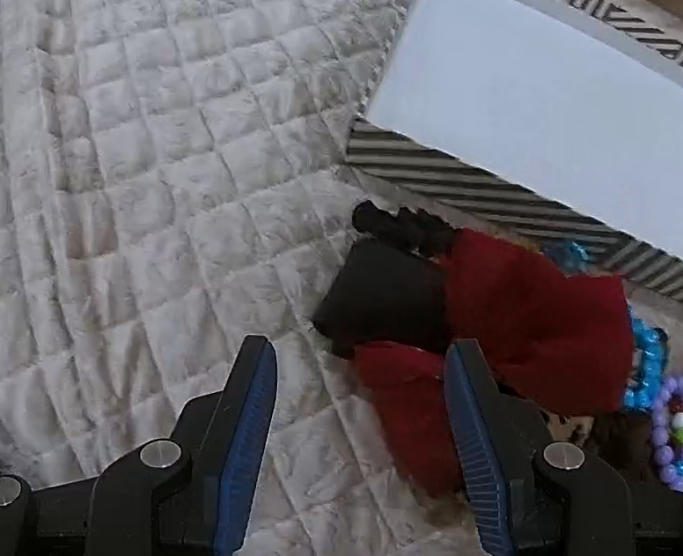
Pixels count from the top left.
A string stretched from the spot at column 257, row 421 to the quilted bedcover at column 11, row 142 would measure 0.232 meters.
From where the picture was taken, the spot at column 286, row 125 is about 0.282 meters away.
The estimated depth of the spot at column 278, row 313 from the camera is 0.232 meters.
